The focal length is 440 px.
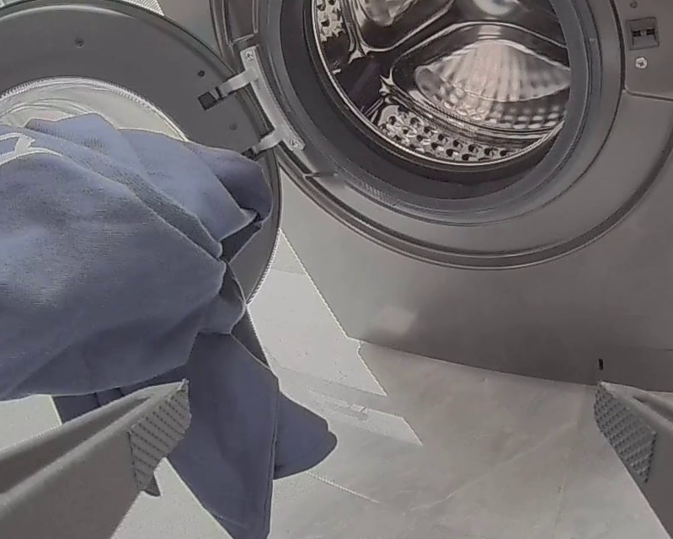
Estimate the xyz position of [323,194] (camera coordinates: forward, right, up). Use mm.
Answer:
(541, -17, 91)

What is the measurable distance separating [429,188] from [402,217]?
4.9 cm

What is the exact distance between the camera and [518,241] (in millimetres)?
421

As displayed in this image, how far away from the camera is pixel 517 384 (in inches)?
23.45

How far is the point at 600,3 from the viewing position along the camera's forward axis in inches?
8.84

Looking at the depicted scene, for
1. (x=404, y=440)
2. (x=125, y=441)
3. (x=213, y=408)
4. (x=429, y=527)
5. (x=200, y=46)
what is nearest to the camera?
(x=125, y=441)

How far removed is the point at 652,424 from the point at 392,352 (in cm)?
67.5

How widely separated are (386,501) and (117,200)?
0.546 m

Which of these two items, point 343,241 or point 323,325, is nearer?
point 343,241

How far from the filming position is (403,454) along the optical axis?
59.9 centimetres

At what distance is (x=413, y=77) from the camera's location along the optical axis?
26.08 inches

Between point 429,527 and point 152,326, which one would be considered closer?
point 152,326

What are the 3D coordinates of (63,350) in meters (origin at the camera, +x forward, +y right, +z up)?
(0.135, -0.089, -0.030)

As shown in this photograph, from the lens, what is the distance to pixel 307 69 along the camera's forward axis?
1.471 ft

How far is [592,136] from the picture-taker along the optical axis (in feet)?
0.977

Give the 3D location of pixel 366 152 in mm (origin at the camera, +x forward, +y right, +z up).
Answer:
(494, 34, 133)

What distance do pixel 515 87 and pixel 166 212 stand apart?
1.901 feet

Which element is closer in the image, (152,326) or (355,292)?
(152,326)

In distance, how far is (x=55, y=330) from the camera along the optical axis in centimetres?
12.9

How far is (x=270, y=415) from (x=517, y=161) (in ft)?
1.100

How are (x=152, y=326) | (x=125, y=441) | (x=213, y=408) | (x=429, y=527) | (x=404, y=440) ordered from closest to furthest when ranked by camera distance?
1. (x=125, y=441)
2. (x=152, y=326)
3. (x=213, y=408)
4. (x=429, y=527)
5. (x=404, y=440)

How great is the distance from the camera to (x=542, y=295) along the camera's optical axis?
0.453 metres

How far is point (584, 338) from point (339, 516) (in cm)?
38.5
